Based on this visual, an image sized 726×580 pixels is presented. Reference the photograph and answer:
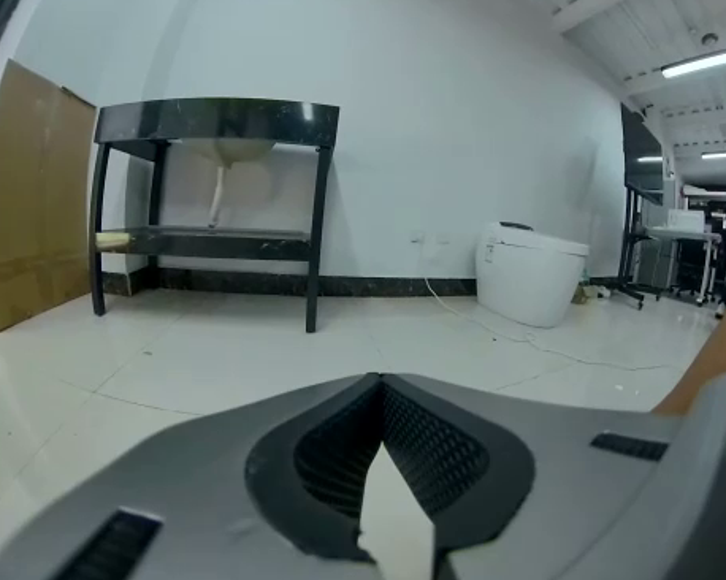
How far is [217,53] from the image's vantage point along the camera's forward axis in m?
0.903

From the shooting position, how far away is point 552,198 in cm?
161.3

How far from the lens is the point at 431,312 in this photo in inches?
50.66

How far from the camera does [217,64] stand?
0.930 m

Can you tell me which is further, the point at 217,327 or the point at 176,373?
the point at 217,327

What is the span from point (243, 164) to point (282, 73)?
0.607 meters

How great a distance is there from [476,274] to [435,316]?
640mm

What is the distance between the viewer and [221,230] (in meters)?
1.084

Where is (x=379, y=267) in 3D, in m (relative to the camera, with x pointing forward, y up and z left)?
(1.481, 0.143, -0.104)

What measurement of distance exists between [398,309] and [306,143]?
93.7 cm

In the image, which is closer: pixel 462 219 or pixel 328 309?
pixel 328 309

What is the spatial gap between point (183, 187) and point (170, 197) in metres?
0.099

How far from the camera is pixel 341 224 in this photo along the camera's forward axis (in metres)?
1.363

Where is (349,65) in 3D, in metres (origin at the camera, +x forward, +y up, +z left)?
(1.080, 1.359, 0.102)

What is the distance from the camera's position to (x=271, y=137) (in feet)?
2.342

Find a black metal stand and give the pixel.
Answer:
(214, 194)

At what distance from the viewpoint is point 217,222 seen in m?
1.223
